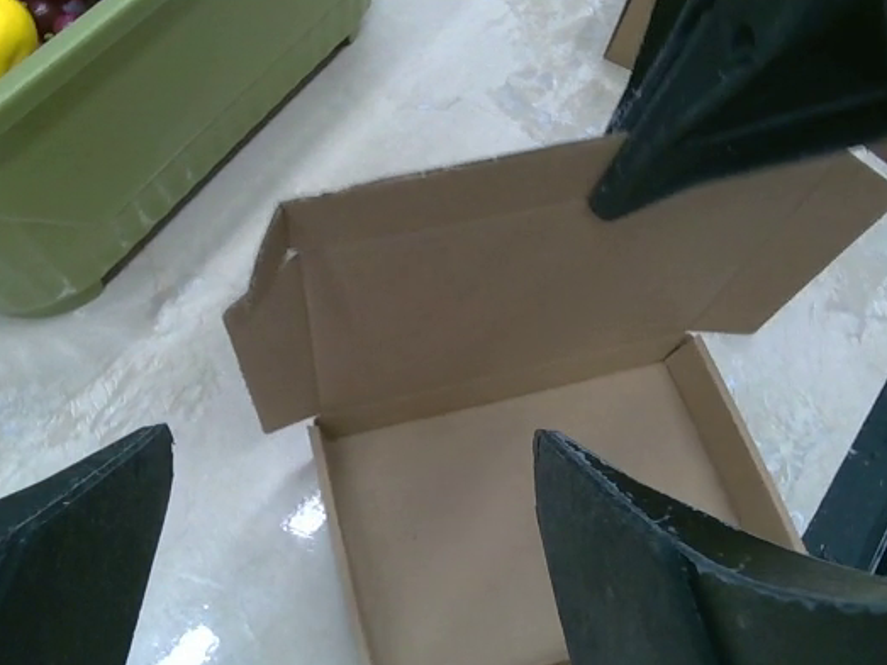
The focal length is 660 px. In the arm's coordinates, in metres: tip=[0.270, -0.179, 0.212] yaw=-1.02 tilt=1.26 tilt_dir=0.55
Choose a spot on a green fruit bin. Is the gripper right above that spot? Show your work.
Green fruit bin: at (14, 201)
Where the gripper would land: (362, 542)
Gap right in the image ≈ -0.141 m
Gap up in the image ≈ 0.118 m
Image right, in the arm's axes = (cos(yaw), sin(yaw)) = (cos(-1.02), sin(-1.02)) = (0.523, -0.852)
Image up, in the arm's axes = (-sin(yaw), cos(yaw)) = (0.852, 0.523)
Move = gap right × image right + gap up × image up = -0.141 × (0.523, -0.852) + 0.118 × (0.852, 0.523) = (0.027, 0.182) m
Target = tip + move = (0.270, -0.179) + (0.027, 0.182) = (0.297, 0.003) m
Distance to move = √(0.027² + 0.182²) = 0.184 m
Lined up (within 0.02 m)? 0.184 ≥ 0.02, so no
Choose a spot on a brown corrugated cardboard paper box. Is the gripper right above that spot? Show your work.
Brown corrugated cardboard paper box: at (618, 55)
Where the gripper would land: (362, 542)
Gap right in the image ≈ 0.174 m
Gap up in the image ≈ 0.324 m
Image right, in the arm's axes = (cos(yaw), sin(yaw)) = (cos(-1.02), sin(-1.02)) = (0.523, -0.852)
Image up, in the arm's axes = (-sin(yaw), cos(yaw)) = (0.852, 0.523)
Move = gap right × image right + gap up × image up = 0.174 × (0.523, -0.852) + 0.324 × (0.852, 0.523) = (0.367, 0.021) m
Target = tip + move = (0.270, -0.179) + (0.367, 0.021) = (0.637, -0.158) m
Distance to move = √(0.367² + 0.021²) = 0.368 m
Lined up (within 0.02 m)? 0.368 ≥ 0.02, so no
